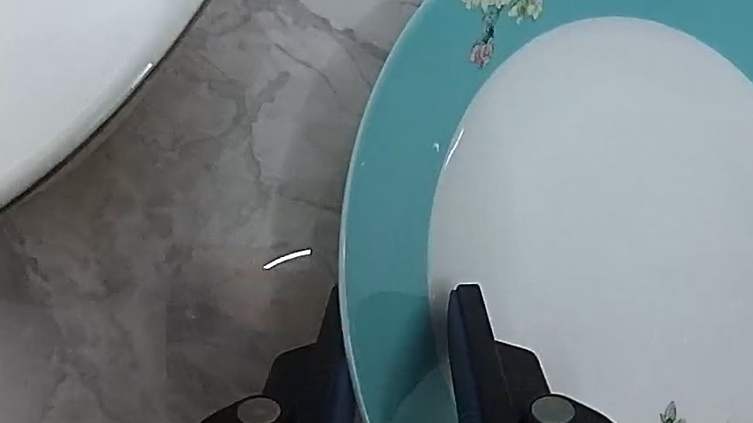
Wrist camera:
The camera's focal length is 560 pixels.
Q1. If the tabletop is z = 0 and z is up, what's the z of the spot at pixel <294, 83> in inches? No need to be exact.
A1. Measured up from the tabletop, the spot at pixel <294, 83> is at 0 in.

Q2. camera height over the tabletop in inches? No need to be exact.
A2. The camera is 5 in above the tabletop.

